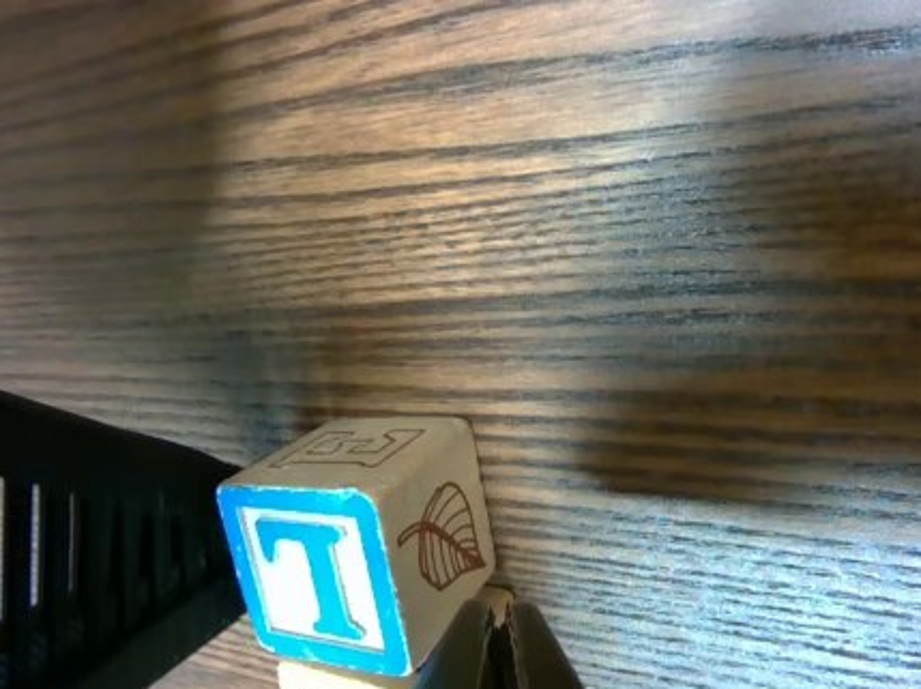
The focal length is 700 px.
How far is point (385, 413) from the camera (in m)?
0.128
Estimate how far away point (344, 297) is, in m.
0.124
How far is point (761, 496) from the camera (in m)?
0.103
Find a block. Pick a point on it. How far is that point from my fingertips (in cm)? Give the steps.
Where the fingertips would meet: pixel (495, 639), depth: about 9.5 cm
Block: pixel (353, 514), depth: about 9.6 cm
Forward = object depth - fingertip depth = 9.6 - 9.5 = 0.1 cm
Right of the fingertips: about -2.0 cm
Down from the fingertips: about -1.7 cm
Distance = sqrt(forward^2 + right^2 + down^2) = sqrt(0.1^2 + (-2.0)^2 + (-1.7)^2) = 2.6 cm
